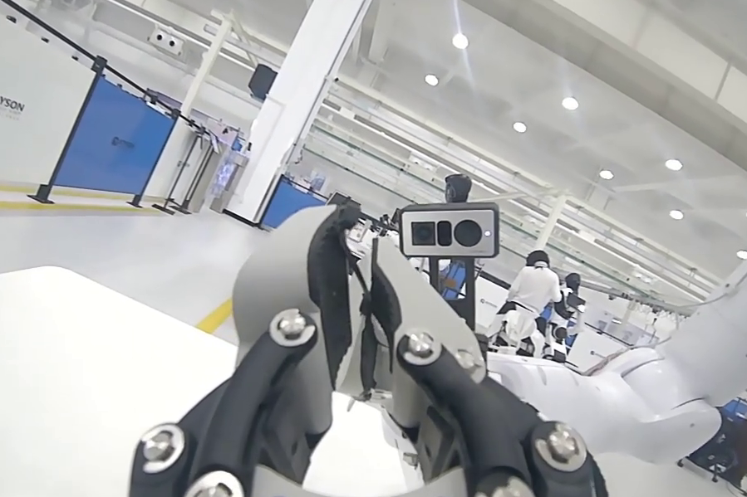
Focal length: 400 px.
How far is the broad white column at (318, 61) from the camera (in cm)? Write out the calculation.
Physical size: about 51.8 cm
Edge pixels: (289, 49), (335, 69)
Size in pixels = sqrt((335 - 289)^2 + (69 - 49)^2) = 50 px
Depth = focal length * physical size / size in pixels = 400 * 51.8 / 50 = 414.4 cm
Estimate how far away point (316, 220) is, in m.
0.114
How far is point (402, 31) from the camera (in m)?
5.071
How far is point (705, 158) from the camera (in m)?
4.565
